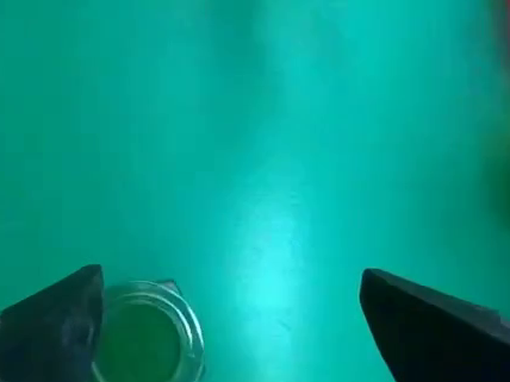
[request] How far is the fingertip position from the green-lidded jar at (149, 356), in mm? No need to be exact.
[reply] About 41 millimetres
